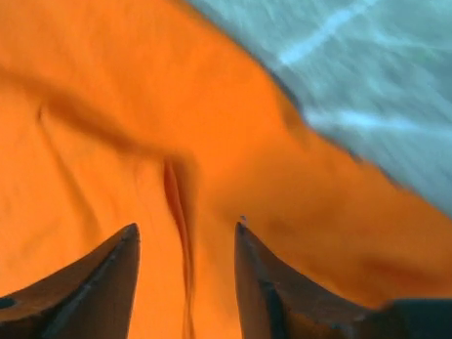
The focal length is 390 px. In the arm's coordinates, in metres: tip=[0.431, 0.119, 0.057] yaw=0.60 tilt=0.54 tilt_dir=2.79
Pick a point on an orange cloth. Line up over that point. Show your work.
Orange cloth: pixel (64, 105)
Going straight down, the gripper lands at: (215, 192)
Error right in the picture: about -0.080 m
Error up in the picture: about 0.035 m
Picture right, in the arm's axes = (cos(yaw), sin(yaw)) = (cos(0.60), sin(0.60)) = (0.825, 0.565)
Picture up, in the arm's axes = (-sin(yaw), cos(yaw)) = (-0.565, 0.825)
Move = error right * picture right + error up * picture up = -0.080 * (0.825, 0.565) + 0.035 * (-0.565, 0.825) = (-0.086, -0.016) m
Goal = tip + move = (0.431, 0.119) + (-0.086, -0.016) = (0.345, 0.103) m
Length of the move = sqrt((-0.086)^2 + (-0.016)^2) = 0.087 m
Lined up already (within 0.02 m)? 0.087 >= 0.02, so no
